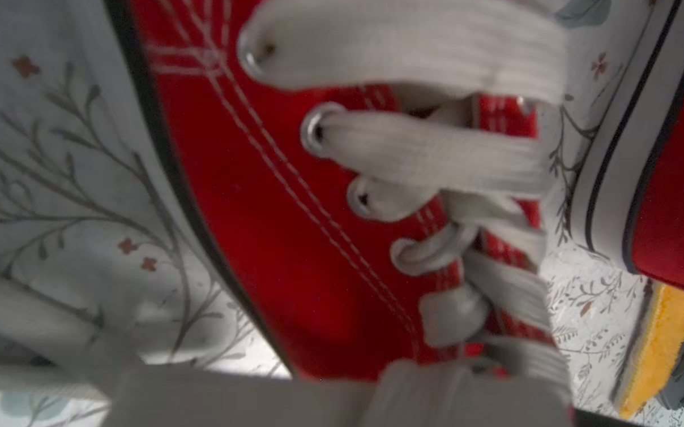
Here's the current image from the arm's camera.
[request] So how far is the point at [370, 189] from the point at [651, 74]? In inches, please. Just the number.
[reply] 6.1
[request] What distance separates the point at [82, 149] from the camera? In inches, please. Just the number.
[reply] 3.3
[request] What is the distance between the camera and the point at [370, 189]? In inches, please. Just the number.
[reply] 3.0
